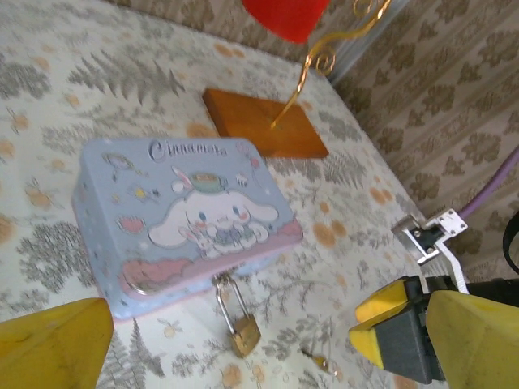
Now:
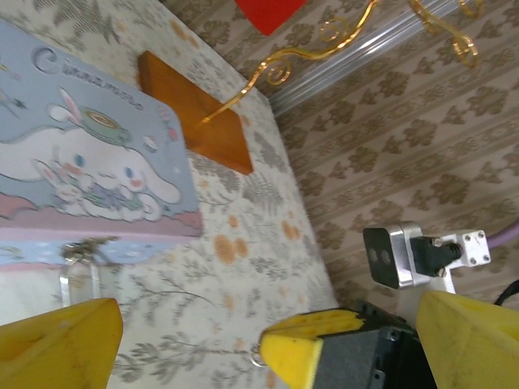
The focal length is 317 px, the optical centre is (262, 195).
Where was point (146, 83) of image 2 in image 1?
[215, 116]
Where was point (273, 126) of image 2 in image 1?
[335, 97]
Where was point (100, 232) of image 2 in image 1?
[234, 263]
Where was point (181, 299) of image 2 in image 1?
[301, 288]
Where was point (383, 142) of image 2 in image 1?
[458, 72]
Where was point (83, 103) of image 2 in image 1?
[188, 171]
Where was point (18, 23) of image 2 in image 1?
[121, 117]
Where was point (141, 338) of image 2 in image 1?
[281, 326]
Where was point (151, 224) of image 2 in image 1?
[263, 244]
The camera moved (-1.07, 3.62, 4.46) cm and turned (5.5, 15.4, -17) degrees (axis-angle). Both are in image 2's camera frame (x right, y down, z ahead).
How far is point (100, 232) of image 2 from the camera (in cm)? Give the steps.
Same point in image 1: (234, 263)
Lens distortion: small
With the camera's turn undone = (234, 263) rotated by (-5.5, -15.4, 17) degrees = (117, 276)
Disparity in y = 276 - 232 = 44 px
Pixels from centre = 276 - 195 = 81 px
Depth = (focal length × move down - pixels from centre × move ahead) / disparity = (317 × 3.62 - 81 × 4.46) / 44 = (1147.54 - 361.26) / 44 = 786.28 / 44 = 17.9 cm
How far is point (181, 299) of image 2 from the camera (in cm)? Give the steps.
Same point in image 1: (301, 288)
Lens distortion: small
With the camera's turn undone = (301, 288) rotated by (-5.5, -15.4, 17) degrees = (181, 318)
Disparity in y = 318 - 299 = 19 px
Pixels from centre = 318 - 195 = 123 px
Depth = (focal length × move down - pixels from centre × move ahead) / disparity = (317 × 3.62 - 123 × 4.46) / 19 = (1147.54 - 548.58) / 19 = 598.96 / 19 = 31.5 cm
